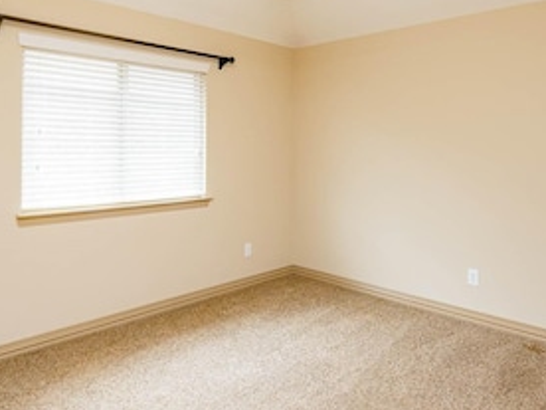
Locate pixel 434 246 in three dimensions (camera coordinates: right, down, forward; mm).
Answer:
(1307, 307, 3865)

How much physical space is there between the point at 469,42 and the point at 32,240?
11.2ft

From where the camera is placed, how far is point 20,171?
116 inches

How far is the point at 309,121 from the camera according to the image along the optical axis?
15.2 feet

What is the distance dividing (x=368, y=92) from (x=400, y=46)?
48 cm

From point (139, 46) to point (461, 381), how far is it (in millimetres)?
3068

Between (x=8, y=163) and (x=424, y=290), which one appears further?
(x=424, y=290)

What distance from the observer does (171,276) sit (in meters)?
3.87

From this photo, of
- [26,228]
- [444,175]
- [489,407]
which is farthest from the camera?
[444,175]

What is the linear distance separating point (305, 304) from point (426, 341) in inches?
42.4

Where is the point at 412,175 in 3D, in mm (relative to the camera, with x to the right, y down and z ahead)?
(1174, -276, 3941)

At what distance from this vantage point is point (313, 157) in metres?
4.65

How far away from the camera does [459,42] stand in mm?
3530

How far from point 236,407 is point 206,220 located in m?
1.82

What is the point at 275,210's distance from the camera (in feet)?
15.5

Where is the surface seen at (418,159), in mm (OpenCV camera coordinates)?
(1213, -404, 3892)

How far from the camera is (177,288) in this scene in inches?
154

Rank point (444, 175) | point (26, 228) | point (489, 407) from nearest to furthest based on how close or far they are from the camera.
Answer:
point (489, 407) → point (26, 228) → point (444, 175)

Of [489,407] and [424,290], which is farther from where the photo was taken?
[424,290]

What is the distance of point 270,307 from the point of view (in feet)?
13.1

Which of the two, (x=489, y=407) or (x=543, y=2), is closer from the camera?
(x=489, y=407)

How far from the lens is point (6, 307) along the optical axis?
9.78ft

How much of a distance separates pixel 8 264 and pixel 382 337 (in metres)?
2.51
